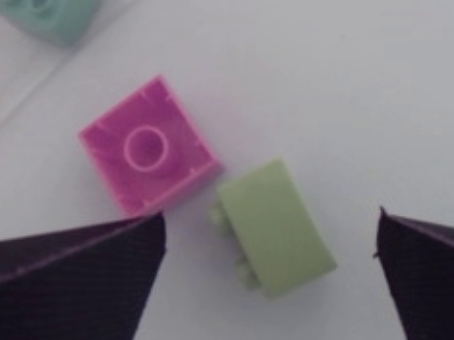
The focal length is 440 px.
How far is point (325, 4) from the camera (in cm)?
15.3
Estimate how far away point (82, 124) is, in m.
0.145
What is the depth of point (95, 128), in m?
0.122
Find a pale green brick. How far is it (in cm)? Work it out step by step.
Location: (279, 230)
Endpoints: (241, 177), (296, 286)
Size in pixels = √((296 - 241)² + (286 - 177)²) = 122 px
Physical size ≈ 3.0 cm
Distance = focal length · physical size / size in pixels = 440 · 3.0 / 122 = 10.8 cm
